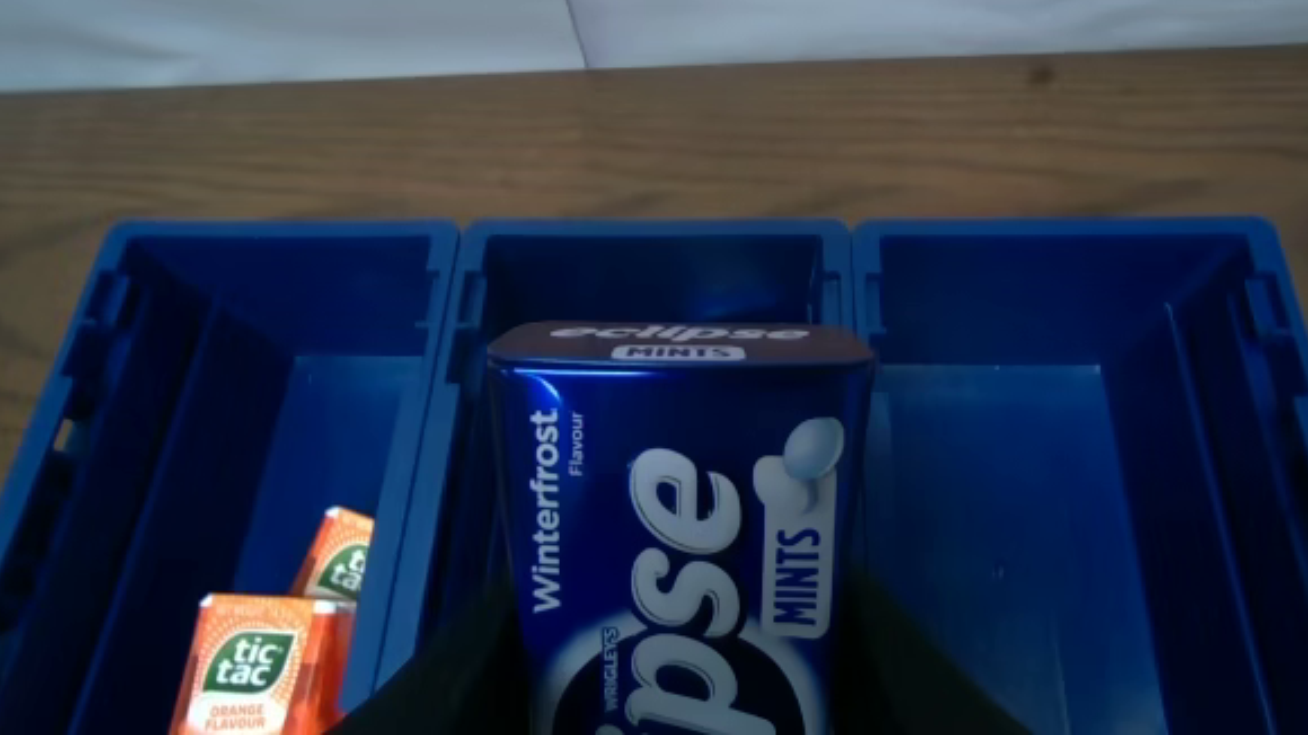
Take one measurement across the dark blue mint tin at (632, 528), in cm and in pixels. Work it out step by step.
Physical span ≈ 3.3 cm
Endpoints: (508, 528), (849, 528)
Span in the image = 849 - 508 = 341 px
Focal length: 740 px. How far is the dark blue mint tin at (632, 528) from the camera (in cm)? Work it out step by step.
Distance = focal length · physical span / span in the image = 740 · 3.3 / 341 = 7.2 cm
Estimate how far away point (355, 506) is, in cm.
24.4
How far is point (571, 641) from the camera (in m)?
0.07
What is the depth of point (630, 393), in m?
0.07
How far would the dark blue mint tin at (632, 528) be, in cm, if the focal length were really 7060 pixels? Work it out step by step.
Distance = focal length · physical span / span in the image = 7060 · 3.3 / 341 = 68.3 cm
